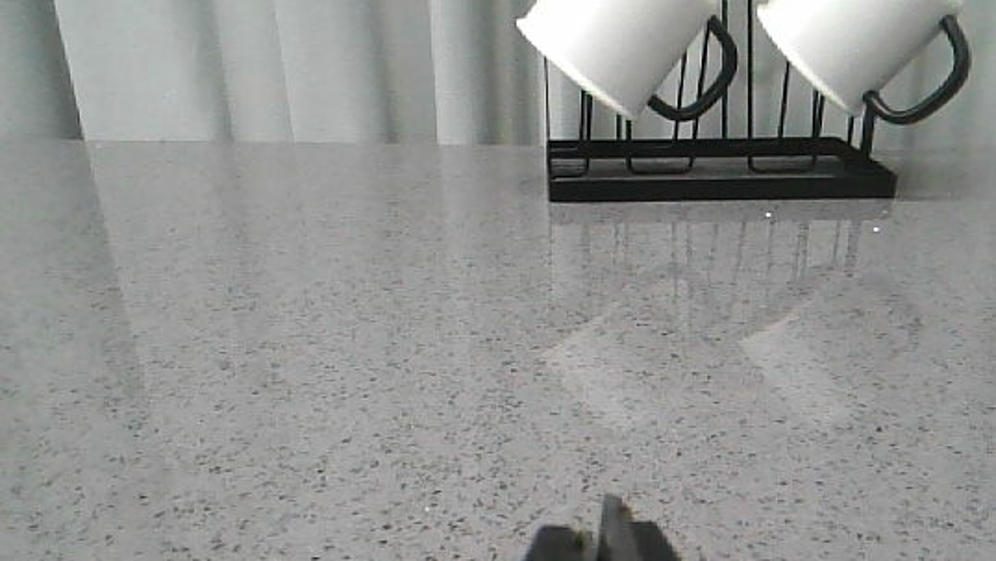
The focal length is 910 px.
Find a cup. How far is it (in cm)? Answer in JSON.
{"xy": [615, 30], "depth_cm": 50.9}
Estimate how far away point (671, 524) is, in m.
0.265
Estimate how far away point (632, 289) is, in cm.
44.5
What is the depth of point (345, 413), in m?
0.326
